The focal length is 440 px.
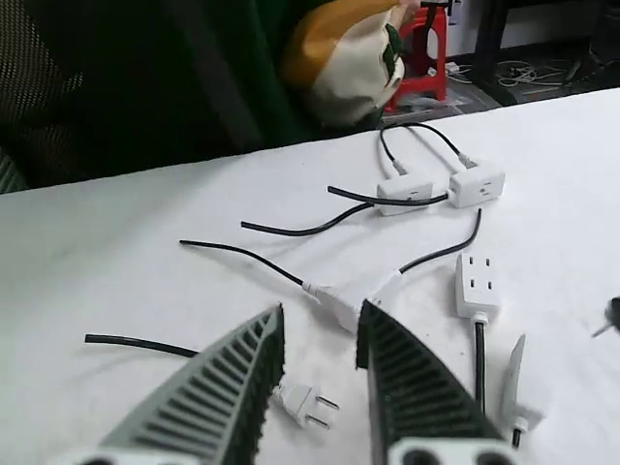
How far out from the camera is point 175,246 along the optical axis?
394 millimetres

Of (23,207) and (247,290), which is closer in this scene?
(247,290)

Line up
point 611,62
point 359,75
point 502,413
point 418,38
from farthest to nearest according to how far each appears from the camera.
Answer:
1. point 418,38
2. point 611,62
3. point 359,75
4. point 502,413

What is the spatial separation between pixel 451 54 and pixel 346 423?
6.798 ft

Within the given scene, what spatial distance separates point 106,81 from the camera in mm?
447

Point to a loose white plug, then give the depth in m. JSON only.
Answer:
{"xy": [305, 401], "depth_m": 0.267}

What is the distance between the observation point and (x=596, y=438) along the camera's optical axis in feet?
0.817

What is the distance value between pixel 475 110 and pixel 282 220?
64.06 inches

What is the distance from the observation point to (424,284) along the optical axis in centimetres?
34.1

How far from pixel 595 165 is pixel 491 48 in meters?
1.698

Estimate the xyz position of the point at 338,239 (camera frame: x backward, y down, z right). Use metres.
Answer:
(-0.385, 0.006, 0.024)

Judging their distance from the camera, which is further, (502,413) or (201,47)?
(201,47)

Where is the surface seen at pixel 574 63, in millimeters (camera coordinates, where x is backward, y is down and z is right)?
(-2087, -810, 1257)

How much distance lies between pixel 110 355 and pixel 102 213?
174 mm

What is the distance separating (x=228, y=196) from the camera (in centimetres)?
44.2

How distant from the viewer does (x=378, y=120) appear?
0.656m

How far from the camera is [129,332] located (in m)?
0.327

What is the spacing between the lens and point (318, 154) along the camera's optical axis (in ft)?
1.598
